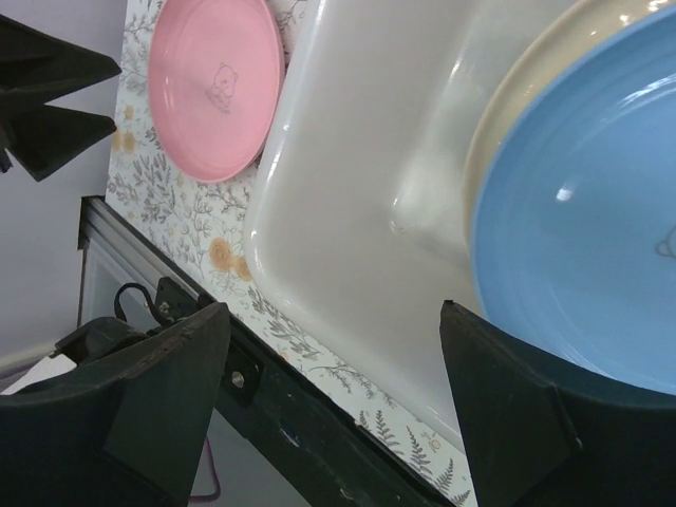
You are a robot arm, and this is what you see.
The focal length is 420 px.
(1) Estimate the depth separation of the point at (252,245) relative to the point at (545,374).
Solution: 16.9 cm.
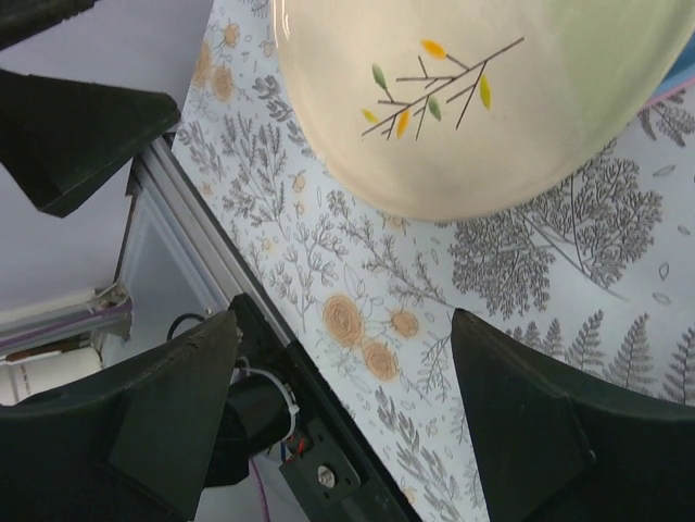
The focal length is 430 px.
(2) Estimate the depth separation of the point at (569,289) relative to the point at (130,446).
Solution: 13.0 cm.
